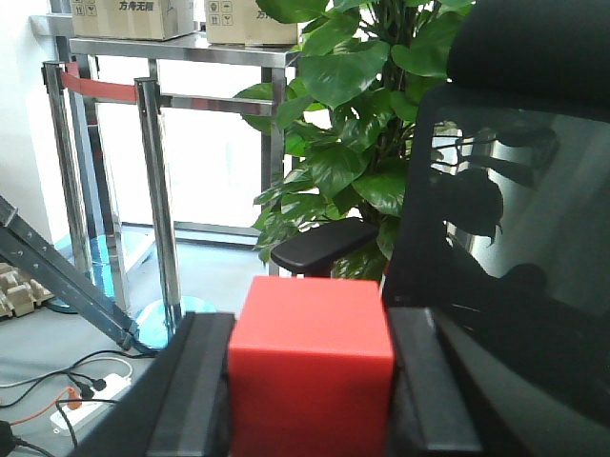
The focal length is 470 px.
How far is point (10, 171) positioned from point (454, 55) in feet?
5.493

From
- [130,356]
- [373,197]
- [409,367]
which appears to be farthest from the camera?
[130,356]

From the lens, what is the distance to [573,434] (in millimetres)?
62

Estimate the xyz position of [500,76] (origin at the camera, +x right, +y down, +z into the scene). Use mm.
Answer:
(323, -221, 776)

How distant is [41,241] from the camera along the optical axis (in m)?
1.077

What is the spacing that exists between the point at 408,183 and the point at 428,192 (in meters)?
0.041

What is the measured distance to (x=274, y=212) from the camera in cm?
129.8

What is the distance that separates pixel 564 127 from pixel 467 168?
16.1 cm

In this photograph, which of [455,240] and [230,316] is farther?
[455,240]

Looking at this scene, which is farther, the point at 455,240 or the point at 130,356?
the point at 130,356

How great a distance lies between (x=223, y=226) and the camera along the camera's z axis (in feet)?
6.713

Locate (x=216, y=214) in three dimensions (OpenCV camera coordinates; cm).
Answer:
(-39.6, 1.6, 212.8)

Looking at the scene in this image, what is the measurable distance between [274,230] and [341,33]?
1.705 feet

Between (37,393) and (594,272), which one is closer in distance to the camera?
(594,272)

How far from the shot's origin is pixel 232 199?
210.3 centimetres

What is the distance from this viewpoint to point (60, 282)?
1.148 m

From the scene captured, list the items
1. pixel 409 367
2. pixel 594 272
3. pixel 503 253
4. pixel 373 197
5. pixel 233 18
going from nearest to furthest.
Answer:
pixel 409 367
pixel 594 272
pixel 503 253
pixel 373 197
pixel 233 18

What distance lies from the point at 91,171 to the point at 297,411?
6.844 feet

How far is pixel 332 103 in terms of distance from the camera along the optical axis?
0.945 metres

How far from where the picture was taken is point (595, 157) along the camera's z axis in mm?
730

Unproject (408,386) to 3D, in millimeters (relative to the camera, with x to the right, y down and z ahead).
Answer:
(18, 30, 80)

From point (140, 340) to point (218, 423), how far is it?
1.589 m

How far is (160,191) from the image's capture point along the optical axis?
139.2 cm
